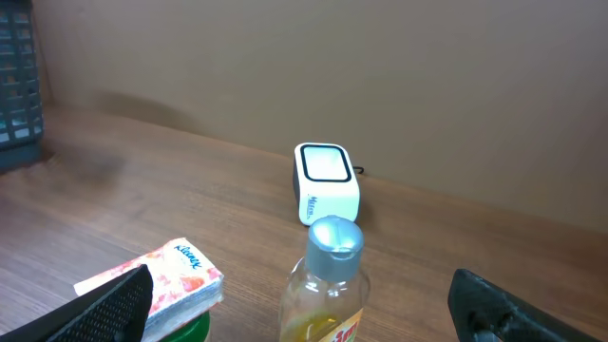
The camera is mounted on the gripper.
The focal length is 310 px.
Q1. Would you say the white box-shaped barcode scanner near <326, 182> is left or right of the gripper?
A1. right

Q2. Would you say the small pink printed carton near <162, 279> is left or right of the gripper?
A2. left

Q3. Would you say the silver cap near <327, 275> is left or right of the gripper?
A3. right

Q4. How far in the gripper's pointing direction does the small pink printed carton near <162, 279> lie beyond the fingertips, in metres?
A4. approx. 0.075 metres

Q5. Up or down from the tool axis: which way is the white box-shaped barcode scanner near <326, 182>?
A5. down

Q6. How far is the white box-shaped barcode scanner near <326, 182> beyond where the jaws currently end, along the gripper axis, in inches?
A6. approx. 13.0 inches

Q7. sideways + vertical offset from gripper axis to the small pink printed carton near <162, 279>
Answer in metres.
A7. 0.088 metres to the left; 0.072 metres down

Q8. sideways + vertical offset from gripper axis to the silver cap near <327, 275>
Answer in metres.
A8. 0.014 metres to the right; 0.052 metres down

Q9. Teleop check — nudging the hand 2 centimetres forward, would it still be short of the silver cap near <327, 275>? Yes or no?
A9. yes

